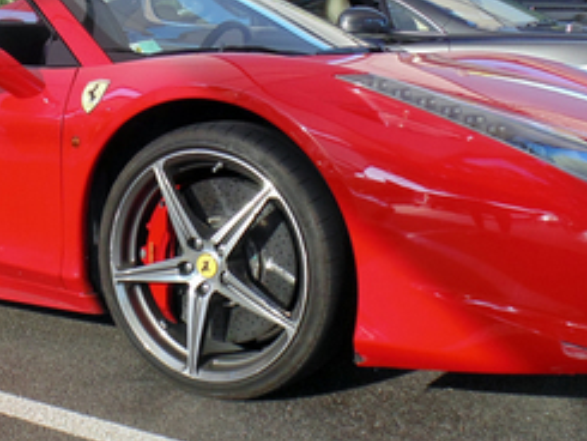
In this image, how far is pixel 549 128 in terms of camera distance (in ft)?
7.56

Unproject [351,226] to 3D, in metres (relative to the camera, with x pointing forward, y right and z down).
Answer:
(2.20, 0.13, 0.01)

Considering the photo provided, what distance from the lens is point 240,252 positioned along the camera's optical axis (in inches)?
95.8

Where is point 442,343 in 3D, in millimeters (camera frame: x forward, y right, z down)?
(2175, 320, 268)

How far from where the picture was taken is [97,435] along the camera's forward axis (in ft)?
7.31

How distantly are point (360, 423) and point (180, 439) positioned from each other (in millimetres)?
441

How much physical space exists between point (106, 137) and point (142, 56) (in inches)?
12.4

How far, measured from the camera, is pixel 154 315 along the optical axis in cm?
254

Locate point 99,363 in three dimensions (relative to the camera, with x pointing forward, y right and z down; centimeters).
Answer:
(270, -56, 41)

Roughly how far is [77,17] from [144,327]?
93 cm

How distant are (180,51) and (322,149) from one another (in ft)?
2.19

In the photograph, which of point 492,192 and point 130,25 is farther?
point 130,25

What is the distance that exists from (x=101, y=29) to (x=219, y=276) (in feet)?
2.76

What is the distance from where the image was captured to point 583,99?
2.68 m

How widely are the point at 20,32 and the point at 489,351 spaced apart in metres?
1.66

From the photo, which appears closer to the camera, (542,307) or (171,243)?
(542,307)

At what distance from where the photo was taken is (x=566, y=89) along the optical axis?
277cm

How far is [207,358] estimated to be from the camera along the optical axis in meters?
2.48

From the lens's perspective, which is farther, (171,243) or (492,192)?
(171,243)

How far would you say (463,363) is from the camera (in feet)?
7.14

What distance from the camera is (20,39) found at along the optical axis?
279cm
